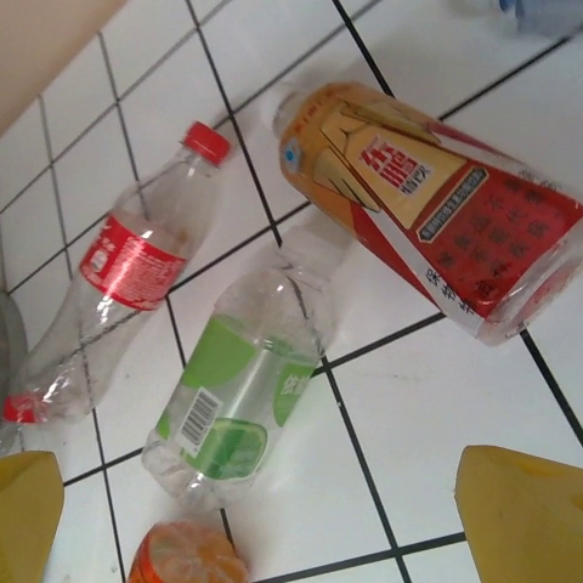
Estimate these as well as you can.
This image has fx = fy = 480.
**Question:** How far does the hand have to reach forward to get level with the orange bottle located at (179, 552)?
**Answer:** 10.0 cm

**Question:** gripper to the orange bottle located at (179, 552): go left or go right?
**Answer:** left

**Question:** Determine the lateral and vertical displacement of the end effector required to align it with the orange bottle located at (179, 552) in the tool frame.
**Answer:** left 3.9 cm, then down 16.5 cm

